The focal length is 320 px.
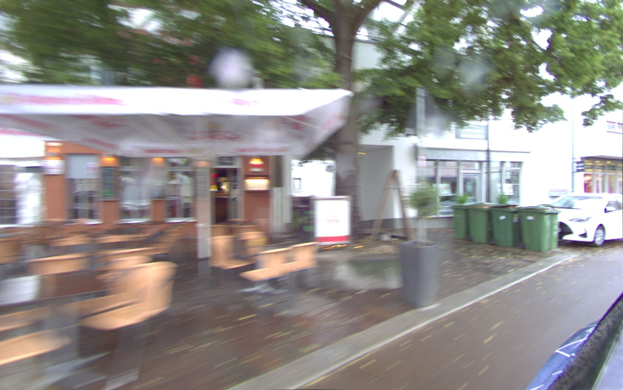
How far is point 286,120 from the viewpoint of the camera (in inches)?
231

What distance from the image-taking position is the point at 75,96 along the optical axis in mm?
3309

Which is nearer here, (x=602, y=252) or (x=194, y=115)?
(x=194, y=115)

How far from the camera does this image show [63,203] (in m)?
9.22

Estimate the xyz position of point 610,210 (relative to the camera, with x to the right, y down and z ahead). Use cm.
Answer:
(866, 52, 919)

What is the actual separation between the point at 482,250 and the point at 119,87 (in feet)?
26.0

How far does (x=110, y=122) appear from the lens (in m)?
5.52

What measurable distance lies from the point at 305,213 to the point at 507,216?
20.2 feet

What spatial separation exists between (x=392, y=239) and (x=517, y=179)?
441 inches

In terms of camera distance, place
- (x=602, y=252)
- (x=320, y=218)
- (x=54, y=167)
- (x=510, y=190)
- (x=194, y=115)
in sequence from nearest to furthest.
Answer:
(x=194, y=115) → (x=320, y=218) → (x=602, y=252) → (x=54, y=167) → (x=510, y=190)

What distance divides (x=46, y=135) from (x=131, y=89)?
2.12m

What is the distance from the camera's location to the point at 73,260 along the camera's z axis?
9268 mm

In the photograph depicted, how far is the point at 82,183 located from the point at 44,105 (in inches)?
285

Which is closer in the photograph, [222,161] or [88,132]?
[88,132]

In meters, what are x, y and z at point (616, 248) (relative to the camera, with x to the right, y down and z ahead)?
(8.38, 1.49, 8.72)

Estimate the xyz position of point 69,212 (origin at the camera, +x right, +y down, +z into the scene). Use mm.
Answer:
(-6891, 586, 9341)

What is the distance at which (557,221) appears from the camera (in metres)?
8.44

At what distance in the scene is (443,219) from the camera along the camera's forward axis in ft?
42.0

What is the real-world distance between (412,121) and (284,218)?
608 centimetres

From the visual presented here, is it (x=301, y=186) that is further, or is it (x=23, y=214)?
(x=301, y=186)

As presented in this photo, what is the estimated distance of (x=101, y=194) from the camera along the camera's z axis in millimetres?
9346

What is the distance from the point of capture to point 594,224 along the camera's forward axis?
885 centimetres

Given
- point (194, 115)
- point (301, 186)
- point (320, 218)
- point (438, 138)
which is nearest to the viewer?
point (194, 115)
